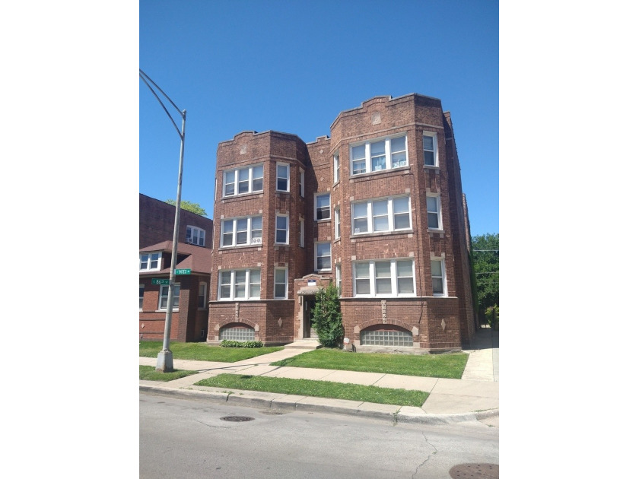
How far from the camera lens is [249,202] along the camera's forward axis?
21.1 metres

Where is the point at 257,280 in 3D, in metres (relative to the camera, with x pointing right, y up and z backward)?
(-3.26, -2.18, -20.38)

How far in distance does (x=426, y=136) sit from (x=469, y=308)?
1009 centimetres

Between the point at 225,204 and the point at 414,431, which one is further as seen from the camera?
the point at 225,204

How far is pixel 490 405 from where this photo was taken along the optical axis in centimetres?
748

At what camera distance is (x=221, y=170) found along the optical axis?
2200 centimetres

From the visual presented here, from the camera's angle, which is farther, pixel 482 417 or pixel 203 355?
pixel 203 355

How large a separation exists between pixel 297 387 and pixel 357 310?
8183 mm

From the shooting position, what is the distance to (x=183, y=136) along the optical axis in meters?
12.1

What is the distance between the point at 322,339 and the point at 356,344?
1.64 metres

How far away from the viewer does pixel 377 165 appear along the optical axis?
1805cm

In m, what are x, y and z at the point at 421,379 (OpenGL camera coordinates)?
(2.72, -3.73, -10.30)

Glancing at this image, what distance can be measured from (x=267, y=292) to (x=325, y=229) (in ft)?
15.8

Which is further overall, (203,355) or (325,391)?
(203,355)

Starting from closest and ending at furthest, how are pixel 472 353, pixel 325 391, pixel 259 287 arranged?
pixel 325 391
pixel 472 353
pixel 259 287

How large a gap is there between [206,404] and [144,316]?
16659mm

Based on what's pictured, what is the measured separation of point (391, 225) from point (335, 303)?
4.35 meters

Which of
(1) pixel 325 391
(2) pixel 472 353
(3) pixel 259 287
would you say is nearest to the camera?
(1) pixel 325 391

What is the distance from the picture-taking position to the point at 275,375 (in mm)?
10922

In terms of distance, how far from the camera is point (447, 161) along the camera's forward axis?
19078 millimetres

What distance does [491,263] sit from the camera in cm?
4850

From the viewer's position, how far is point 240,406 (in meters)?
8.24

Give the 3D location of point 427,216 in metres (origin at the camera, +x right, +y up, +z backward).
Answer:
(4.69, 1.01, -16.89)
